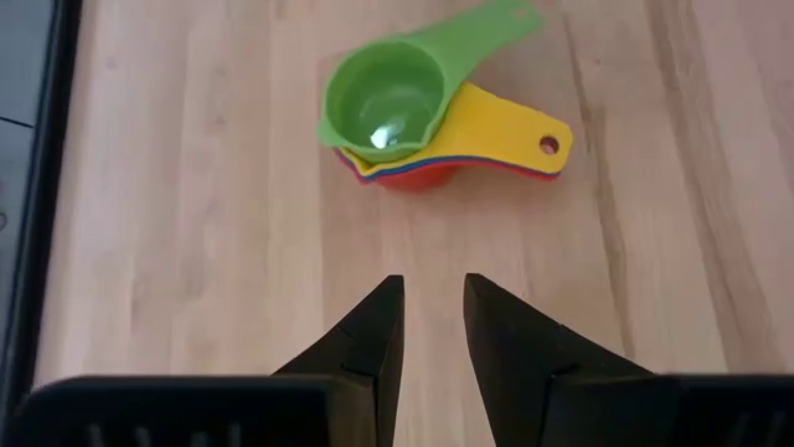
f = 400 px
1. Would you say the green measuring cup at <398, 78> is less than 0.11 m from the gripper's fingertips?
No
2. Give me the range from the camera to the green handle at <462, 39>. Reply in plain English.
The distance between the lens and the green handle at <462, 39> is 0.220 m.
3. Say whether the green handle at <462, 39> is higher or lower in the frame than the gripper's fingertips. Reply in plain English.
In the frame, the green handle at <462, 39> appears higher than the gripper's fingertips.
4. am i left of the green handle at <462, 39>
Yes
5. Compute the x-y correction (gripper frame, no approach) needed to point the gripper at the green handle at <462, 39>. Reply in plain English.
The in-plane displacement from the gripper axis to the green handle at <462, 39> amounts to 0.023 m right and 0.078 m up.
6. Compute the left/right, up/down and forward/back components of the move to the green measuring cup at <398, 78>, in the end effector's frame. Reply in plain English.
The fingertips will meet the green measuring cup at <398, 78> after a gripper-frame move of 0.011 m left, 0.057 m up and 0.161 m forward.
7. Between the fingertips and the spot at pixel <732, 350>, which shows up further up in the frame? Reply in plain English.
The fingertips are further up in the frame.
